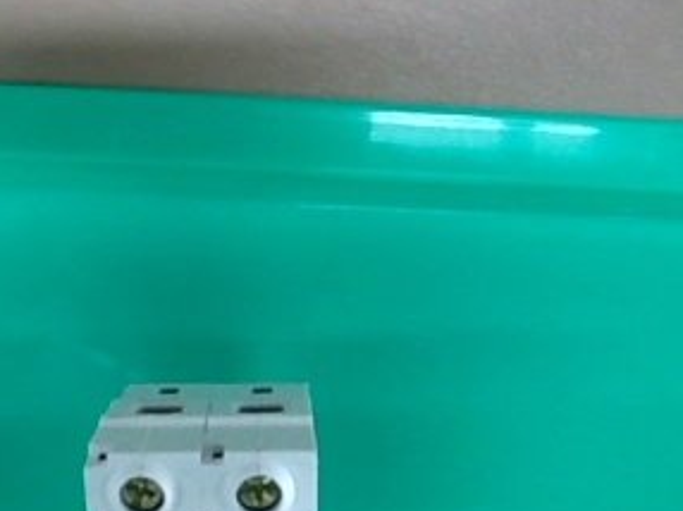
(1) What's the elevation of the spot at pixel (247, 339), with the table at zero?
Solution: 0.0 in
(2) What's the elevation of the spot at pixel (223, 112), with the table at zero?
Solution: 1.1 in
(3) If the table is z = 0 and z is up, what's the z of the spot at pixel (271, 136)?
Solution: 1.1 in
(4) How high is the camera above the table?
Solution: 8.2 in
